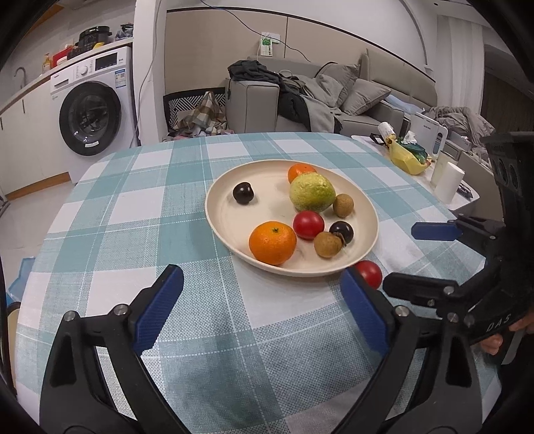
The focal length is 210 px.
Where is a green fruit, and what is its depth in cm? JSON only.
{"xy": [312, 192], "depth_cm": 23.8}
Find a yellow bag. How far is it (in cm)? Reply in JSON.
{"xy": [406, 156], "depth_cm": 64.4}
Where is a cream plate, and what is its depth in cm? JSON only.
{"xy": [226, 213], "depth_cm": 25.8}
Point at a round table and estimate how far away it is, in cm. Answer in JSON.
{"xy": [133, 207], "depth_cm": 26.0}
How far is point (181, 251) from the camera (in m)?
0.211
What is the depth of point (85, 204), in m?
0.254
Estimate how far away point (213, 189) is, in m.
0.261
